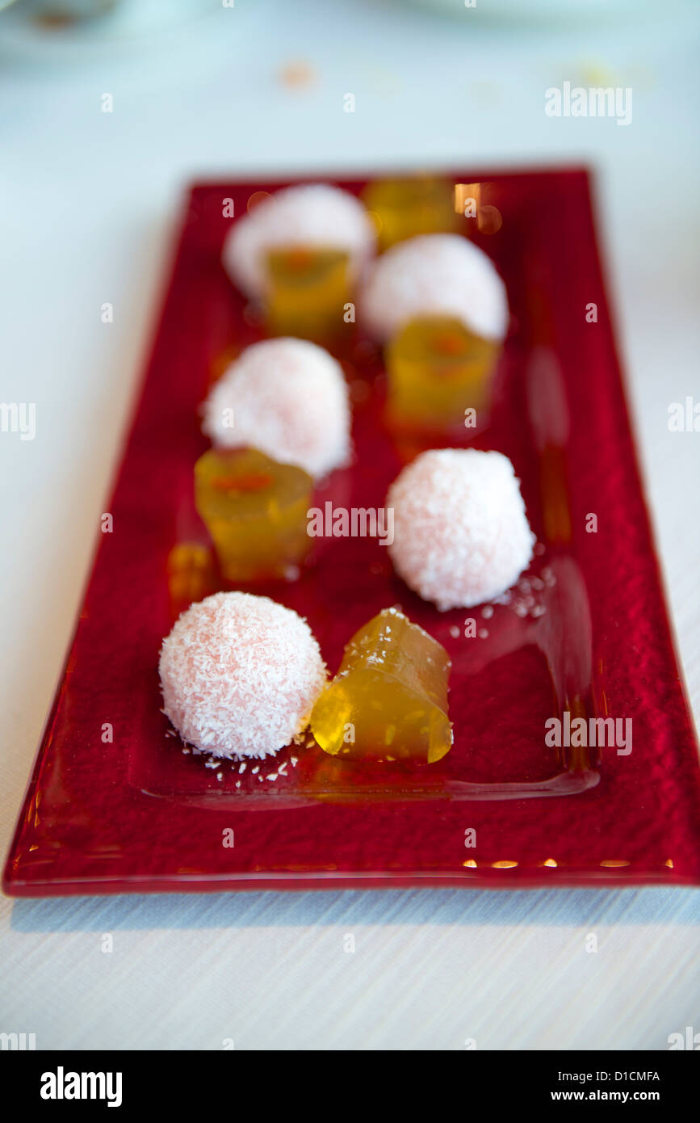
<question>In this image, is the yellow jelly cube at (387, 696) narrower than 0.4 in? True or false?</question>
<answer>false</answer>
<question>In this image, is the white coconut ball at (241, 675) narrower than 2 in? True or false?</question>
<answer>true</answer>
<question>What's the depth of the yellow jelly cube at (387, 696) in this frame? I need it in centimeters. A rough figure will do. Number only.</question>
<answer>27</answer>
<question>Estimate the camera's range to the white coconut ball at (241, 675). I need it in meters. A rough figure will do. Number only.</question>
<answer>0.28</answer>
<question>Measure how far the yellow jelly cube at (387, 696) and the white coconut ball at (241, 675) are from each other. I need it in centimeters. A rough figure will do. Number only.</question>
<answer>3</answer>
